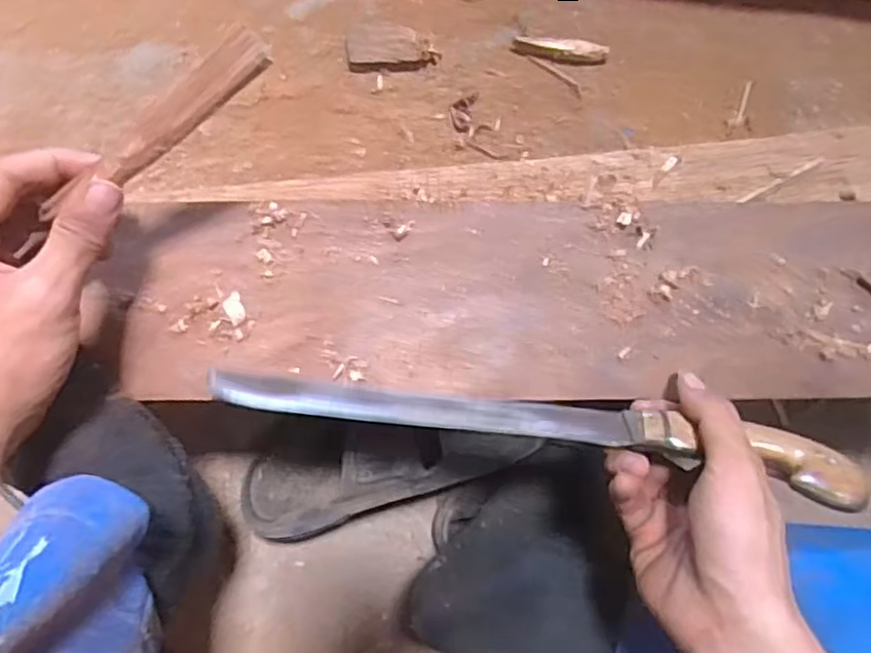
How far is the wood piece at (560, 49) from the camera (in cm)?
55.7
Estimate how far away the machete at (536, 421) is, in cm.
35.8
